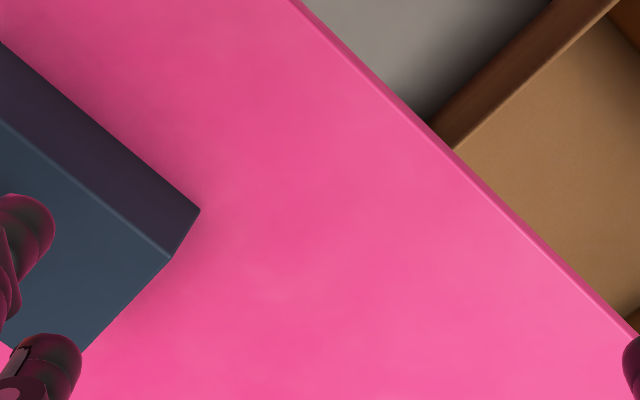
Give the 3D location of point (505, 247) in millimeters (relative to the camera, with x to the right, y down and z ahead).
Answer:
(95, 24, 294)

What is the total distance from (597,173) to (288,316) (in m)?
0.938

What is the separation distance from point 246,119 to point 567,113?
90.9 cm

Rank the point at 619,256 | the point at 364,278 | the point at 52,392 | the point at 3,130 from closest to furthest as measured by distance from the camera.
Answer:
the point at 52,392
the point at 3,130
the point at 364,278
the point at 619,256

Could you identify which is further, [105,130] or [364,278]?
[364,278]

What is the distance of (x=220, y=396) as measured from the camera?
335 mm

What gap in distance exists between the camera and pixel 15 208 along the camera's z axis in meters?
0.121

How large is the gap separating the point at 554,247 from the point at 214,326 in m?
0.966

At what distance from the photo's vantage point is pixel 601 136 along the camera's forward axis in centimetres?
104.9

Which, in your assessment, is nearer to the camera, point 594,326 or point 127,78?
point 127,78

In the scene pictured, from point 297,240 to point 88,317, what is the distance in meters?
0.105

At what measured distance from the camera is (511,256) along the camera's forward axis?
0.295 metres

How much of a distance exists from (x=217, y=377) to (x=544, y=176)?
90.3 centimetres

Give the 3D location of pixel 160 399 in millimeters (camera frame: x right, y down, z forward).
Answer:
(-94, 117, 337)

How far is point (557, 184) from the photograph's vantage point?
3.559 feet

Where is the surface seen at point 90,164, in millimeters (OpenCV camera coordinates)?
(-99, -15, 247)

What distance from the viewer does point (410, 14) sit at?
3.263ft

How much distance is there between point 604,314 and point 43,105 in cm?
29.6

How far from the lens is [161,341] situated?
32.3 centimetres

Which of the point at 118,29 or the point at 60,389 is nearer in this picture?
the point at 60,389

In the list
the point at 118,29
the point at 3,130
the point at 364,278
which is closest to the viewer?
the point at 3,130

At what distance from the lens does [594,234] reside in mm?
1118

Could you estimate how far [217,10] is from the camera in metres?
0.258
